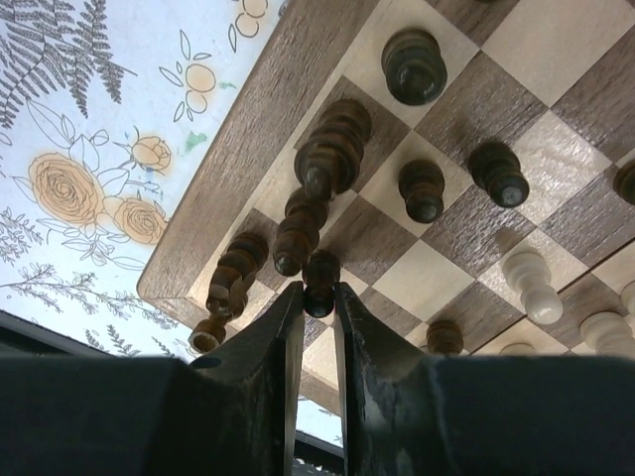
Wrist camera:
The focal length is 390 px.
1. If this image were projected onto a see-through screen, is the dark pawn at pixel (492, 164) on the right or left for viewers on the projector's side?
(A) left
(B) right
B
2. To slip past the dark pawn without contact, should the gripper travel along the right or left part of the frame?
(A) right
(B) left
B
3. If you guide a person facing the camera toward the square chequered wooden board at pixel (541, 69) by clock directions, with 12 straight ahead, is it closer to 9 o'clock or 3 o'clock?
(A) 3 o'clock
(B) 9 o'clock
B
